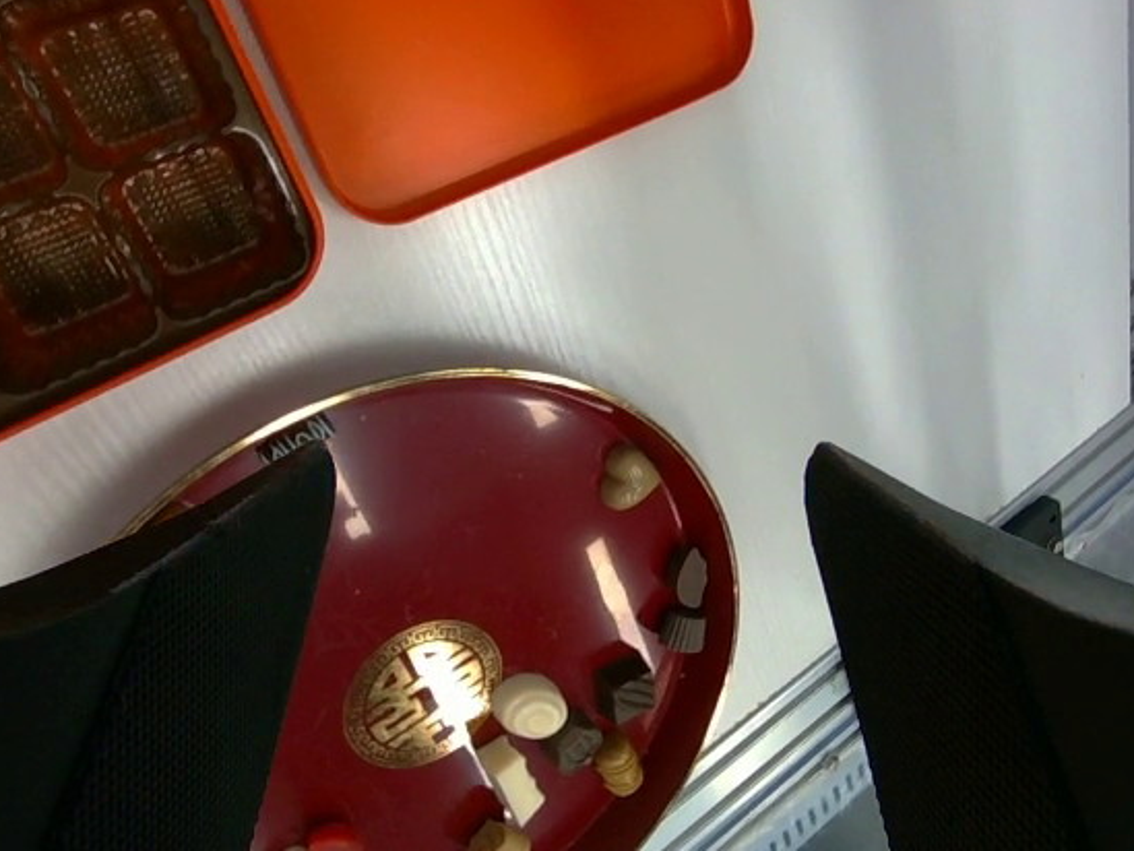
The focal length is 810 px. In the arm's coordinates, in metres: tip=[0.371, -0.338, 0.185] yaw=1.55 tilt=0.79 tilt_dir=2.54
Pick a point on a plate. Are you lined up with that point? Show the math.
Plate: pixel (482, 562)
Where the gripper would land if lowered straight down: (345, 313)
Offset right in the picture ≈ 0.049 m
Offset up in the picture ≈ -0.111 m
Picture right, in the arm's axes = (cos(yaw), sin(yaw)) = (cos(1.55), sin(1.55)) = (0.021, 1.000)
Picture up, in the arm's axes = (-sin(yaw), cos(yaw)) = (-1.000, 0.021)
Move = offset right × picture right + offset up × picture up = 0.049 × (0.021, 1.000) + (-0.111) × (-1.000, 0.021) = (0.112, 0.047) m
New position = tip + move = (0.371, -0.338) + (0.112, 0.047) = (0.483, -0.291) m
Distance to move = √(0.112² + 0.047²) = 0.121 m
Lined up (within 0.02 m)? 0.121 ≥ 0.02, so no
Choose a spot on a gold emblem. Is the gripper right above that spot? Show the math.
Gold emblem: pixel (426, 684)
Where the gripper would land if lowered straight down: (345, 313)
Offset right in the picture ≈ 0.023 m
Offset up in the picture ≈ -0.162 m
Picture right, in the arm's axes = (cos(yaw), sin(yaw)) = (cos(1.55), sin(1.55)) = (0.021, 1.000)
Picture up, in the arm's axes = (-sin(yaw), cos(yaw)) = (-1.000, 0.021)
Move = offset right × picture right + offset up × picture up = 0.023 × (0.021, 1.000) + (-0.162) × (-1.000, 0.021) = (0.162, 0.020) m
New position = tip + move = (0.371, -0.338) + (0.162, 0.020) = (0.533, -0.318) m
Distance to move = √(0.162² + 0.020²) = 0.163 m
Lined up (within 0.02 m)? 0.163 ≥ 0.02, so no
